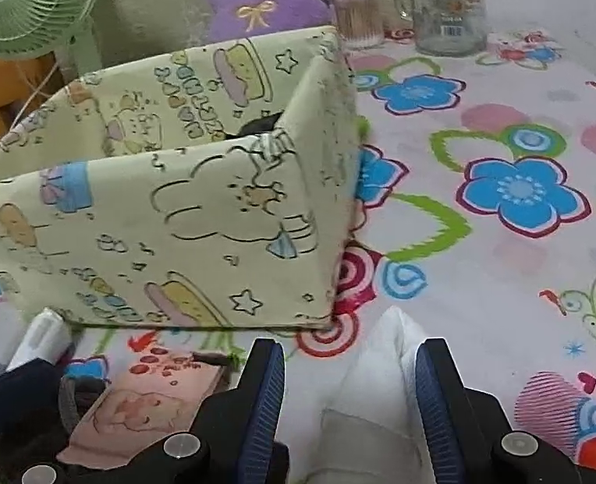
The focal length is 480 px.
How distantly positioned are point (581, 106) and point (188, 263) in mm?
334

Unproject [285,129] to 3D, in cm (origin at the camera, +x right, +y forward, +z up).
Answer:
(-0.5, 16.3, 3.9)

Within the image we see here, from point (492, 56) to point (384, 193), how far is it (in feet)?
0.901

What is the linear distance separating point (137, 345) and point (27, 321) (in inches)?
2.88

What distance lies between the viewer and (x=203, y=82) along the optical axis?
11.82 inches

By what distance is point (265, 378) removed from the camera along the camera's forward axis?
10.5 cm

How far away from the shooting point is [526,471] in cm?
6.7

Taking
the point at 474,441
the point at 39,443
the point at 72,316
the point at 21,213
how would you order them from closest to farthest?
the point at 474,441 < the point at 39,443 < the point at 21,213 < the point at 72,316

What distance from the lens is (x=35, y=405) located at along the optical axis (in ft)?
0.530

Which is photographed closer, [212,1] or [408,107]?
[408,107]

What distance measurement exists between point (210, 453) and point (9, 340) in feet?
0.680

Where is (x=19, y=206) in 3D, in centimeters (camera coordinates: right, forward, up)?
(-12.5, 18.9, 1.5)

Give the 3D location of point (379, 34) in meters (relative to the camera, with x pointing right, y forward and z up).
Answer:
(0.094, 0.534, 0.250)

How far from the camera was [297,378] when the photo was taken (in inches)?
7.88

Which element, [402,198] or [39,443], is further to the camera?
[402,198]

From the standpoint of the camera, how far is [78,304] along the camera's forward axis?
0.758 feet

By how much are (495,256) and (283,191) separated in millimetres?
123

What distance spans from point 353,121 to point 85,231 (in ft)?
0.542

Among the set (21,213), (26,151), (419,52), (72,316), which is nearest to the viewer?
(21,213)

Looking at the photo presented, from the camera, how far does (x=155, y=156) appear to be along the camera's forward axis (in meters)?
0.167

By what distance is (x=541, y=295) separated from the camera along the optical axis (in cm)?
20.2

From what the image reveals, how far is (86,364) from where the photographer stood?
0.231 metres

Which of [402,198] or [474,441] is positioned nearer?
[474,441]
